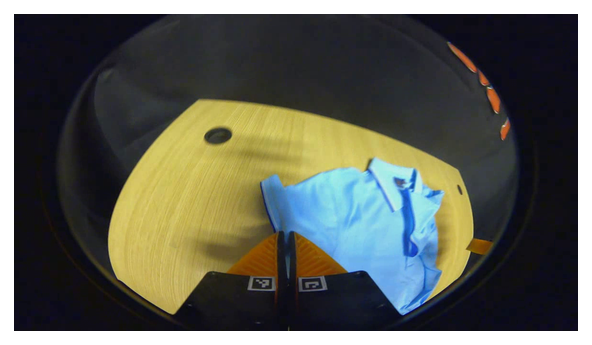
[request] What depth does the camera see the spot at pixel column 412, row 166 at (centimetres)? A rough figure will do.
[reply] 30 centimetres
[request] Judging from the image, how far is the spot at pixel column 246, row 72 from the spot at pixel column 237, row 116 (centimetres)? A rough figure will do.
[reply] 13 centimetres
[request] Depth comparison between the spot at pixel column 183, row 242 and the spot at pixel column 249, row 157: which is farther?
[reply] The spot at pixel column 249, row 157
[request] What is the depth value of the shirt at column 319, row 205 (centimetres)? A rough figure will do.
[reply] 21 centimetres
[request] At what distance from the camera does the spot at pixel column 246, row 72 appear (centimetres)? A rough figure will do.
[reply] 24 centimetres
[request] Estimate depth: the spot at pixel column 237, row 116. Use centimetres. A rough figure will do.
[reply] 33 centimetres
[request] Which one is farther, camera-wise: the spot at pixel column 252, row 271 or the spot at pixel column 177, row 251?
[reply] The spot at pixel column 177, row 251
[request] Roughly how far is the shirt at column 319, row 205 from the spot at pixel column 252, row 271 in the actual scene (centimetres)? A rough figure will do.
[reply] 15 centimetres
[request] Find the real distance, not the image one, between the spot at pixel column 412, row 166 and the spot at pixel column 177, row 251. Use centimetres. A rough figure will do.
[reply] 51 centimetres
